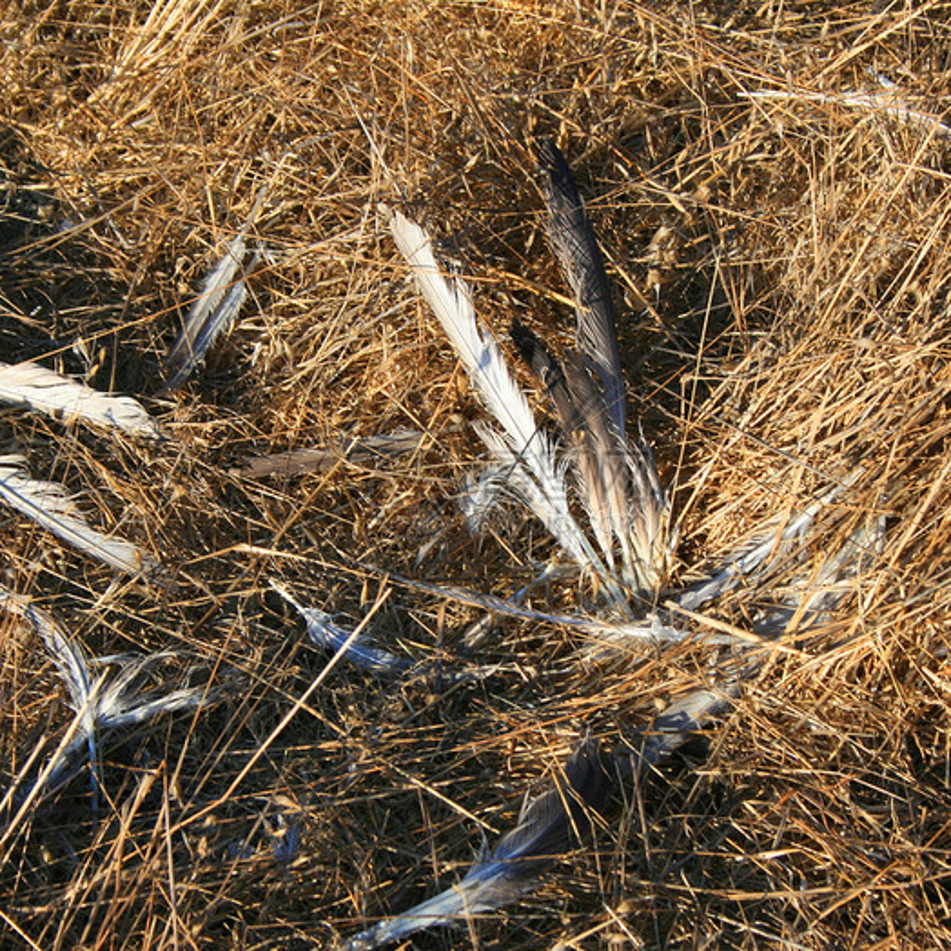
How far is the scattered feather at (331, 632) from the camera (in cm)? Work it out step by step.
Opposite edges: (269, 581), (414, 666)
Actual size ≈ 38.6 cm
Apparent size = √((414 − 269)² + (666 − 581)²) = 168 px
Focal length ≈ 940 px
Depth = focal length × actual size / apparent size = 940 × 38.6 / 168 = 216.0 cm
